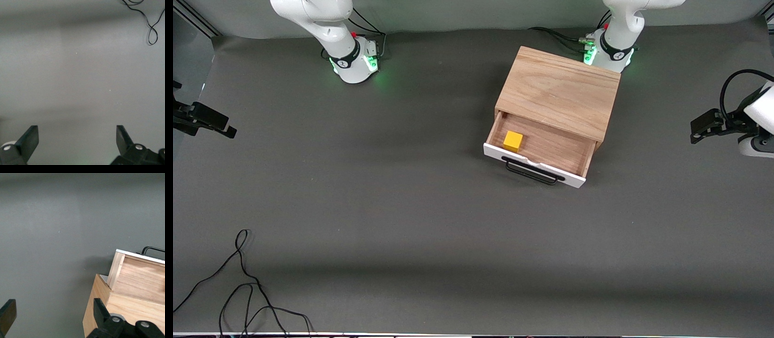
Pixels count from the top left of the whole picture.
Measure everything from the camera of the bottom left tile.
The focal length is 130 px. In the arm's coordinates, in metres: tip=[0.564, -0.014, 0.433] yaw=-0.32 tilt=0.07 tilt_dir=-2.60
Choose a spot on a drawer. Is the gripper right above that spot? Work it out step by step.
Drawer: pixel (145, 283)
Spot straight below the gripper: (65, 256)
Error right in the picture ≈ 0.290 m
Error up in the picture ≈ -0.082 m
Picture right, in the arm's axes = (cos(yaw), sin(yaw)) = (cos(-0.32), sin(-0.32)) = (0.949, -0.315)
Picture up, in the arm's axes = (-sin(yaw), cos(yaw)) = (0.315, 0.949)
Move = error right * picture right + error up * picture up = 0.290 * (0.949, -0.315) + (-0.082) * (0.315, 0.949) = (0.249, -0.169) m
Target = tip + move = (0.564, -0.014) + (0.249, -0.169) = (0.813, -0.183) m
Length of the move = sqrt(0.249^2 + (-0.169)^2) = 0.301 m
Lined up (within 0.02 m)? 0.301 >= 0.02, so no
